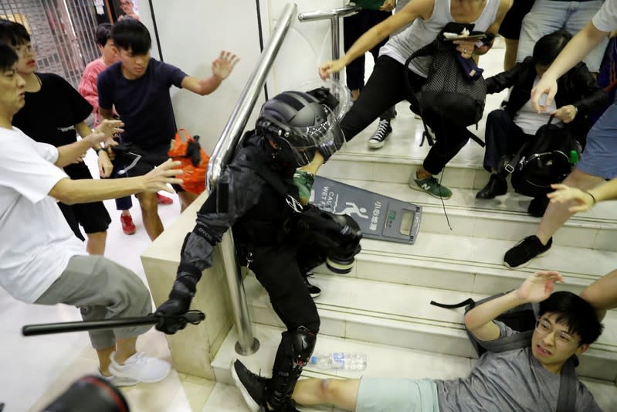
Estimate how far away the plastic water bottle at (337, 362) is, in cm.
209.8
